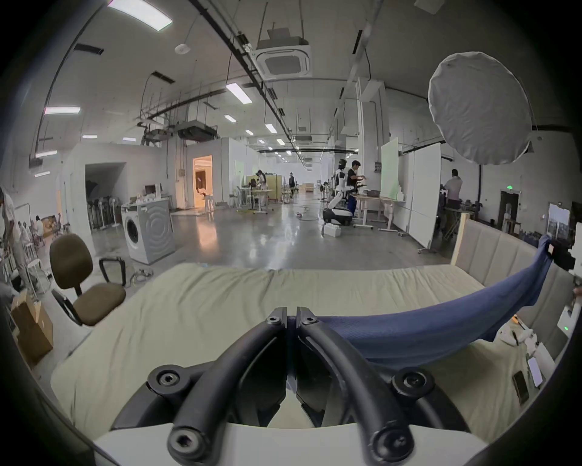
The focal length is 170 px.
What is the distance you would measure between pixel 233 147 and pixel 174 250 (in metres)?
5.636

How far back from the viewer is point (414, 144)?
5229 millimetres

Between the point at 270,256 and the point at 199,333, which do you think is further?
the point at 270,256

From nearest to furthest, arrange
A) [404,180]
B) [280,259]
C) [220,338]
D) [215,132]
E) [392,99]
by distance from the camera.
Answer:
[220,338] < [280,259] < [404,180] < [392,99] < [215,132]

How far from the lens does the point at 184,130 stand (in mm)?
4913

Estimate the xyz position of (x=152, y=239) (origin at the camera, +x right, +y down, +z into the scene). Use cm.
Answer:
(-187.3, 8.1, 183.9)

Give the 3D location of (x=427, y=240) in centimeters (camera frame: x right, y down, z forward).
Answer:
(227.8, 11.1, 230.7)

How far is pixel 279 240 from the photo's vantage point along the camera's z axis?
3014mm

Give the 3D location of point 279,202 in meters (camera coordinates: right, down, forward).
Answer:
(-0.509, -1.284, 7.060)

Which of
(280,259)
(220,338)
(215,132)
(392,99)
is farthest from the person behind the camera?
(215,132)

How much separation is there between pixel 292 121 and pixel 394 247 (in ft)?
22.595

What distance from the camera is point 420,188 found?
2.549 metres

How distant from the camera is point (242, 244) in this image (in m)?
2.804

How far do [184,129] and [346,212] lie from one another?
632.8cm

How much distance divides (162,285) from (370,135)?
645.0cm

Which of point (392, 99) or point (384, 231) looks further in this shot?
point (392, 99)

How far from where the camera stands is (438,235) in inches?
128.31

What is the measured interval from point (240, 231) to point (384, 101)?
647.0cm

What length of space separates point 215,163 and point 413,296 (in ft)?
24.561

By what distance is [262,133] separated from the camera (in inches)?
270.57

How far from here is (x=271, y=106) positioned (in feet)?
15.073

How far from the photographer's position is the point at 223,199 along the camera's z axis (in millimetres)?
6653
